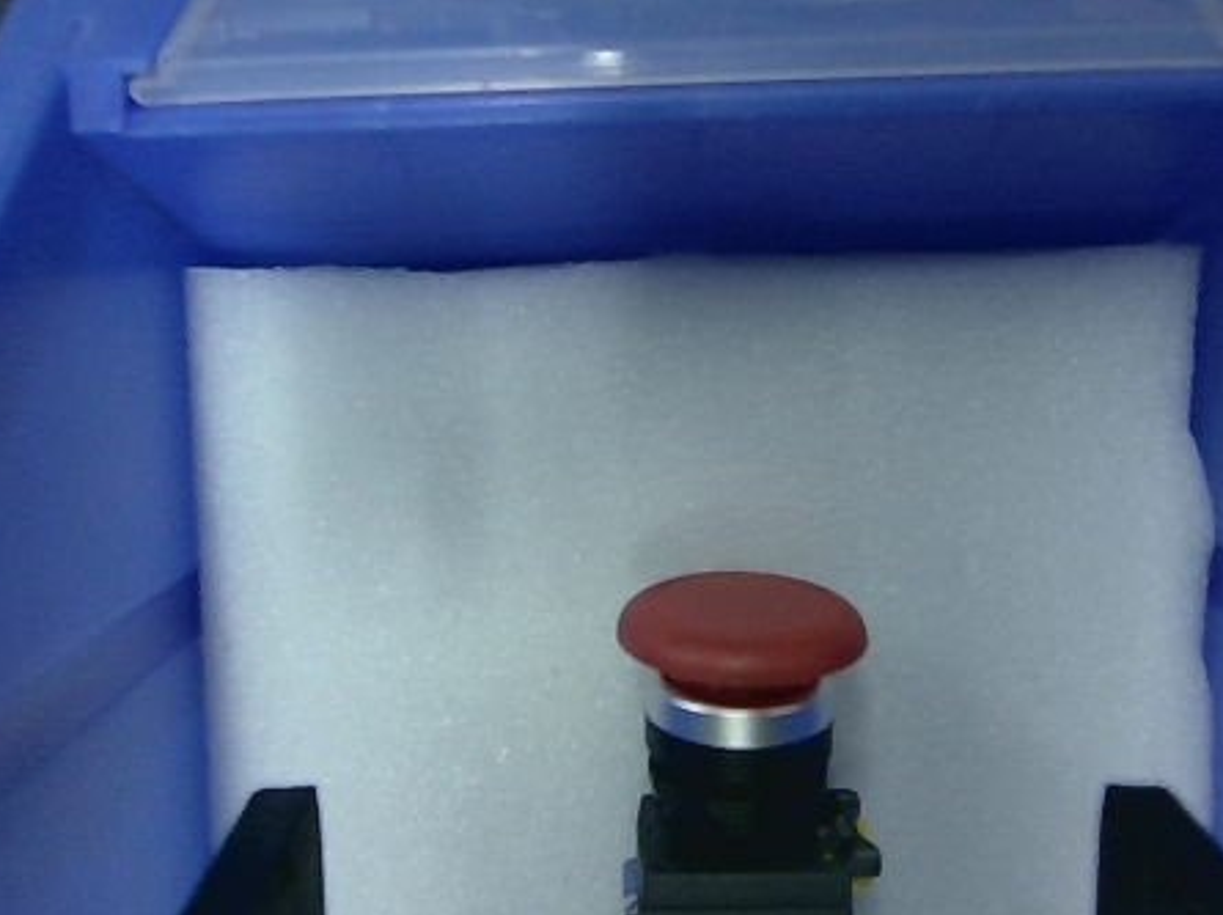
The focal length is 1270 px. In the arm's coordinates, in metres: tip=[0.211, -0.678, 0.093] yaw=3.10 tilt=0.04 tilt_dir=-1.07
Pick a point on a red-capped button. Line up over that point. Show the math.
Red-capped button: pixel (735, 636)
Spot straight below the gripper: (709, 714)
Gap right in the image ≈ 0.005 m
Gap up in the image ≈ 0.011 m
Image right, in the arm's axes = (cos(yaw), sin(yaw)) = (cos(3.10), sin(3.10)) = (-0.999, 0.042)
Image up, in the arm's axes = (-sin(yaw), cos(yaw)) = (-0.042, -0.999)
Move = gap right × image right + gap up × image up = 0.005 × (-0.999, 0.042) + 0.011 × (-0.042, -0.999) = (-0.005, -0.011) m
Target = tip + move = (0.211, -0.678) + (-0.005, -0.011) = (0.206, -0.689) m
Length of the move = √((-0.005)² + (-0.011)²) = 0.012 m
Lined up before moving (within 0.02 m)? 0.012 < 0.02, so yes
